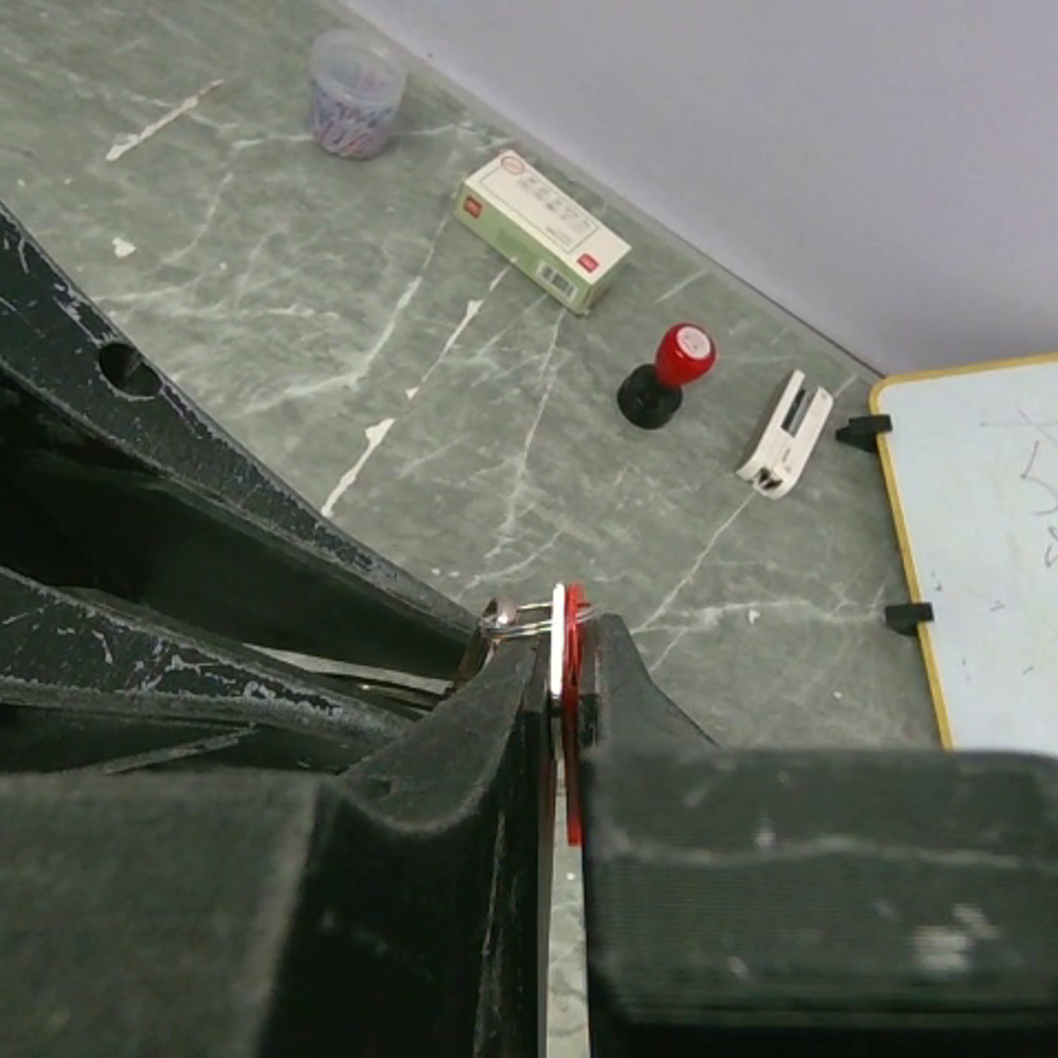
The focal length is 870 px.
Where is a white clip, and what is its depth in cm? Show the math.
Pixel: (799, 408)
Endpoints: (760, 422), (811, 447)
Size in the image = sqrt((811 - 760)**2 + (447 - 422)**2) = 57 px
True size ~ 4.2 cm
Distance = focal length * true size / size in the image = 870 * 4.2 / 57 = 64.1 cm
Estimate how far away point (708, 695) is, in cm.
52.9
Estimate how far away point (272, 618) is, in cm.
14.3
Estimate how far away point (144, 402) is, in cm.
12.8
